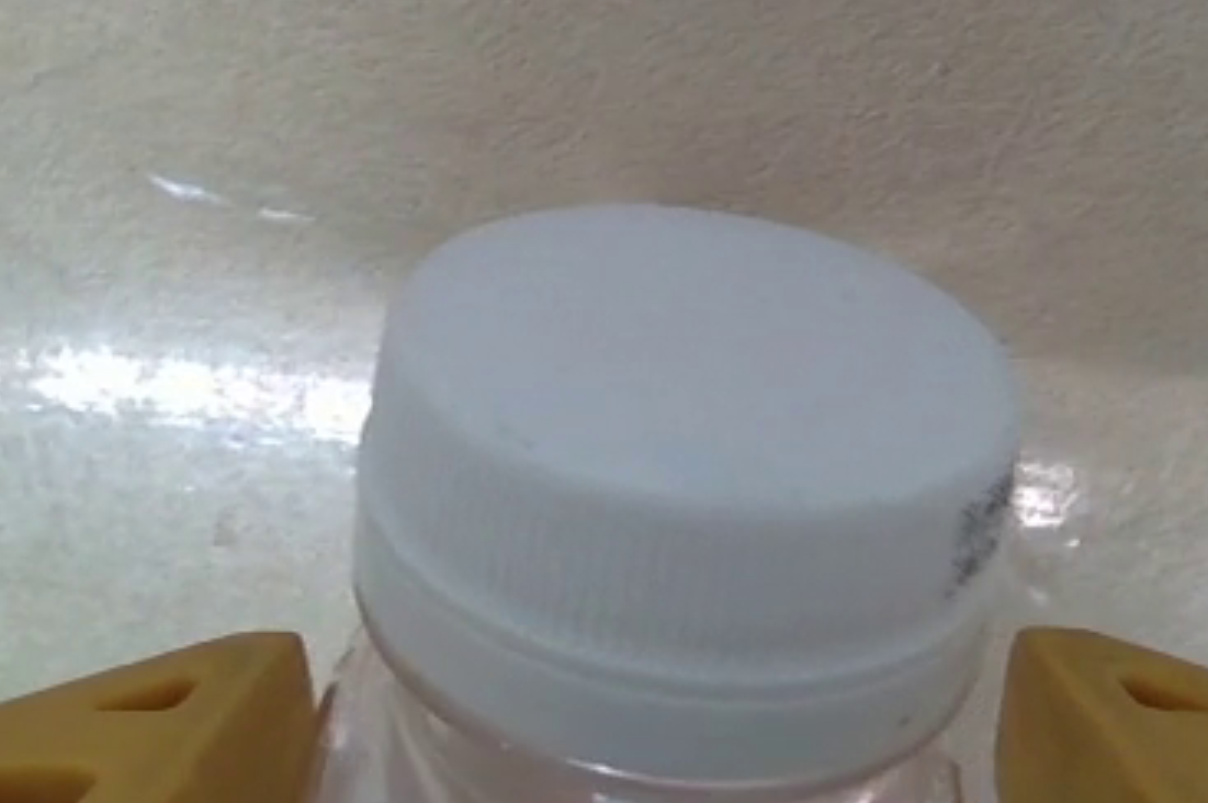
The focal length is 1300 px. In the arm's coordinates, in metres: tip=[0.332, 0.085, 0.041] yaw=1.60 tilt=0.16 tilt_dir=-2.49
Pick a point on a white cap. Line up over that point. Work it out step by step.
White cap: pixel (682, 452)
Going straight down, the gripper lands at: (691, 474)
Gap right in the picture ≈ 0.003 m
Gap up in the picture ≈ 0.025 m
Picture right, in the arm's axes = (cos(yaw), sin(yaw)) = (cos(1.60), sin(1.60)) = (-0.029, 1.000)
Picture up, in the arm's axes = (-sin(yaw), cos(yaw)) = (-1.000, -0.029)
Move = gap right · picture right + gap up · picture up = 0.003 · (-0.029, 1.000) + 0.025 · (-1.000, -0.029) = (-0.025, 0.002) m
Goal = tip + move = (0.332, 0.085) + (-0.025, 0.002) = (0.307, 0.087) m
Length of the move = √((-0.025)² + 0.002²) = 0.025 m
Lined up already (within 0.02 m)? 0.025 ≥ 0.02, so no
